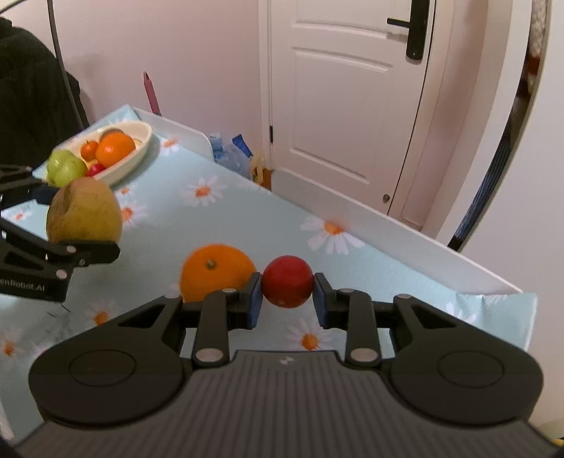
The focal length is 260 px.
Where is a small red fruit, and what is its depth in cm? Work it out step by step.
Location: (288, 277)
Endpoints: (287, 255), (287, 308)
Size in the image = 308 - 255 = 53 px
Actual size: about 2.8 cm
Distance from the camera = focal length * actual size / size in the image = 260 * 2.8 / 53 = 13.7 cm
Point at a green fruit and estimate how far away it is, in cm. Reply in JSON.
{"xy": [73, 167], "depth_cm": 25.7}
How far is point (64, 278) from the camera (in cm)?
10.5
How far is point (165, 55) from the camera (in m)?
0.800
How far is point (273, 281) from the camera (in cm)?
13.1
